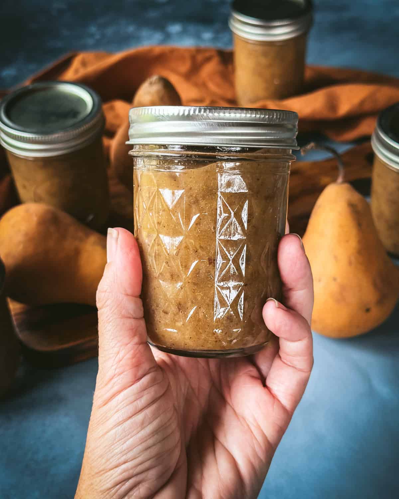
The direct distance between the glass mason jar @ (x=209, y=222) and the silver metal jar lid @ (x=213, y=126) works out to 0.038 metres.
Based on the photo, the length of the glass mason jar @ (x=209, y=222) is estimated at 0.102 metres.
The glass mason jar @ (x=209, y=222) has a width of 0.061 metres.
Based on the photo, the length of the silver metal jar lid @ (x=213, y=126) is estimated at 0.067 metres.
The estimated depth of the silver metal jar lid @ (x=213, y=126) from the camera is 0.318 metres.
